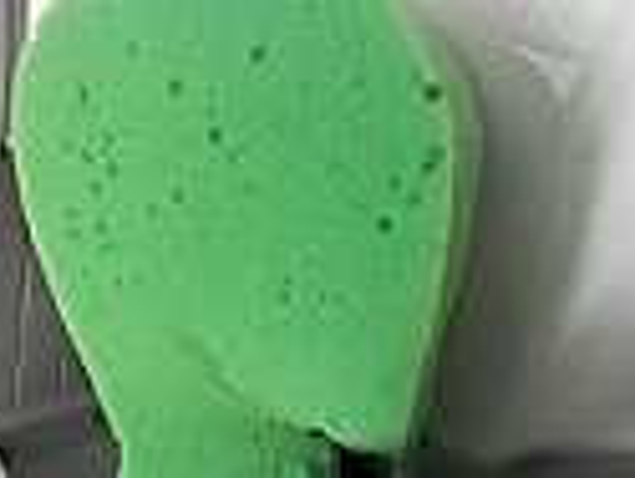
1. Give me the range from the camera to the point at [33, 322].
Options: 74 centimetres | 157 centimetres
74 centimetres
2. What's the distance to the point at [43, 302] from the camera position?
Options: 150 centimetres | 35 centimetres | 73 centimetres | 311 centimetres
73 centimetres
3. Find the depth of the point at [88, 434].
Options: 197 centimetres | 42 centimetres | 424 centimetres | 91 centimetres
91 centimetres
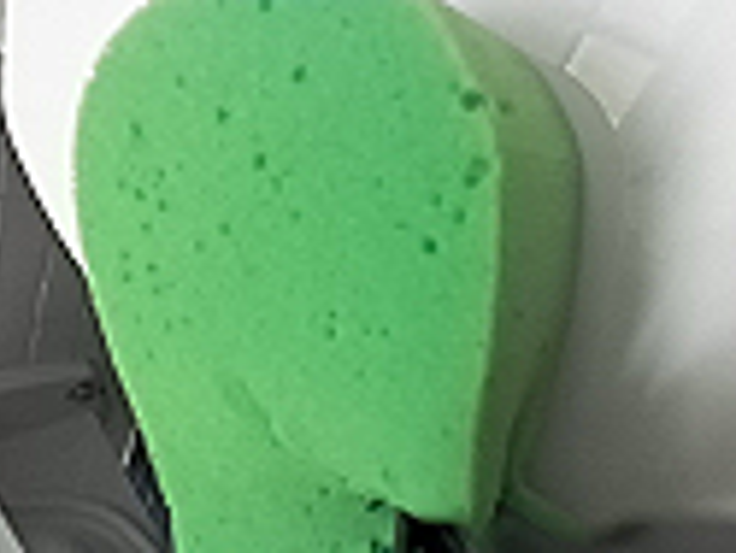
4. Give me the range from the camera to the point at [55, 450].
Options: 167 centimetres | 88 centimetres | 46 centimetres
88 centimetres
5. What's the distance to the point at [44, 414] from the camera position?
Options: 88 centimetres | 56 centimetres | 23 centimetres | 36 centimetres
88 centimetres
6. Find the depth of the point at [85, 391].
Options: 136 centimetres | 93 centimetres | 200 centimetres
93 centimetres
